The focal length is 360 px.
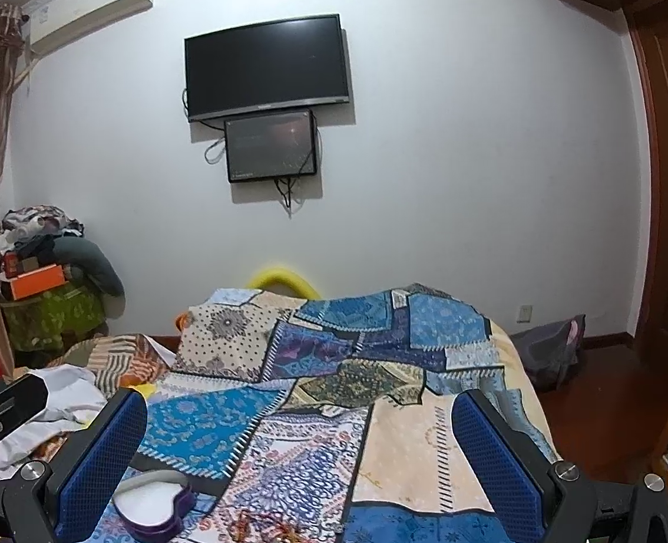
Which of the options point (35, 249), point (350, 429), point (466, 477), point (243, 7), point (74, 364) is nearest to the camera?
point (466, 477)

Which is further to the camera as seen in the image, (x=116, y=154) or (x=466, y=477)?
(x=116, y=154)

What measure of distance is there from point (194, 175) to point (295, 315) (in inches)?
41.38

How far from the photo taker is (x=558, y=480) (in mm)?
64

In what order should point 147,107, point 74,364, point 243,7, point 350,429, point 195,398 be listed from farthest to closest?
point 147,107
point 243,7
point 74,364
point 195,398
point 350,429

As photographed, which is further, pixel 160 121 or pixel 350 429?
pixel 160 121

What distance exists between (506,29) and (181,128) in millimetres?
1705

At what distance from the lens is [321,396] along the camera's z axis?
60.0 cm

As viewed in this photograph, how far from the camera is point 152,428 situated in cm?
45.2

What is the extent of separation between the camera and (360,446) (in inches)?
15.76

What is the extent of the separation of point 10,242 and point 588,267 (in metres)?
3.123

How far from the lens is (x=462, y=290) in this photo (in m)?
1.710

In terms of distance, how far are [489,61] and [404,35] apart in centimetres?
42.5

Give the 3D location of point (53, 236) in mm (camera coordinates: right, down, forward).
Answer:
(-1365, -198, 1400)

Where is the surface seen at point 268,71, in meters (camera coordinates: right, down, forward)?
(-0.268, -0.892, 1.423)

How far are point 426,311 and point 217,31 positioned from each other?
1.516 meters

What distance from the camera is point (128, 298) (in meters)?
1.763

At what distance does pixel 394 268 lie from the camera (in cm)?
169.1

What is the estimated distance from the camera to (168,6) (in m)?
1.389

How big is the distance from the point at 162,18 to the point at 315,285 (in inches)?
64.33

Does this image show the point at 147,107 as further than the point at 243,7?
Yes

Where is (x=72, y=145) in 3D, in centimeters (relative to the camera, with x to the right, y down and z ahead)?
(-143.9, -73.8, 156.8)

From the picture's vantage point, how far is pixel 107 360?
3.488 ft
